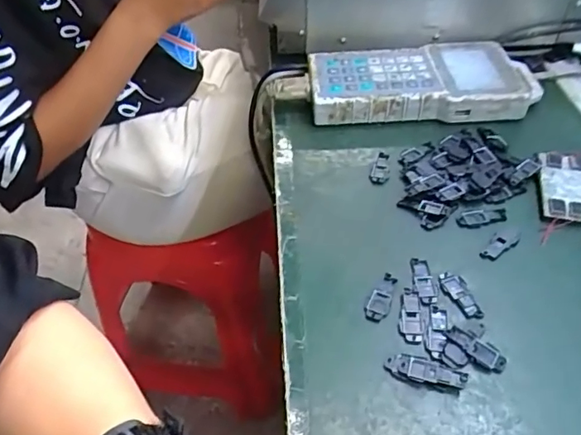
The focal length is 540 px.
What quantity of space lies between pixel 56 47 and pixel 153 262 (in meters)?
0.341

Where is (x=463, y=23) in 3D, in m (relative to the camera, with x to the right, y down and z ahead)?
(0.186, -0.209, 0.578)

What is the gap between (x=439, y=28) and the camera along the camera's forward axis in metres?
0.566

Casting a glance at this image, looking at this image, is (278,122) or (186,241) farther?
(186,241)

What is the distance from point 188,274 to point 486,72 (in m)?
0.520

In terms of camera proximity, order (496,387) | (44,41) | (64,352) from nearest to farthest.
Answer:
1. (64,352)
2. (496,387)
3. (44,41)

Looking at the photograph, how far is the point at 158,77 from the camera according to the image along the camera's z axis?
0.706m

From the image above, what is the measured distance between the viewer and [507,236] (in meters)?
0.406

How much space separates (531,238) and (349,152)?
168 millimetres

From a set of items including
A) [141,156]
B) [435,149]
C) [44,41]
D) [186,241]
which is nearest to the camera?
[435,149]

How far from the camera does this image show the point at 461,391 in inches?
12.73

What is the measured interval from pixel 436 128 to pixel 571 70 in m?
0.184

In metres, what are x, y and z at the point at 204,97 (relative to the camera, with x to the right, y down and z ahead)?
(-0.120, -0.166, 0.746)

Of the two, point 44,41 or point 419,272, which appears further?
point 44,41

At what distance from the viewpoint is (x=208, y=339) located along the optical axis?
114.6cm

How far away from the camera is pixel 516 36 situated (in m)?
0.576

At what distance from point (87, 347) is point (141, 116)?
1.413 ft

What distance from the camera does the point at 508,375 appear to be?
33.0 centimetres

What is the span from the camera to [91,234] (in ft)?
2.692

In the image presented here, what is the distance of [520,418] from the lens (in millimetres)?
312

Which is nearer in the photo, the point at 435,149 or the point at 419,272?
the point at 419,272

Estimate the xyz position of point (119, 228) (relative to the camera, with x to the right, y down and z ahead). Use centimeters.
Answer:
(-24.2, 1.6, 76.1)

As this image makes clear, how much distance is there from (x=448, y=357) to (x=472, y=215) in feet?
0.436
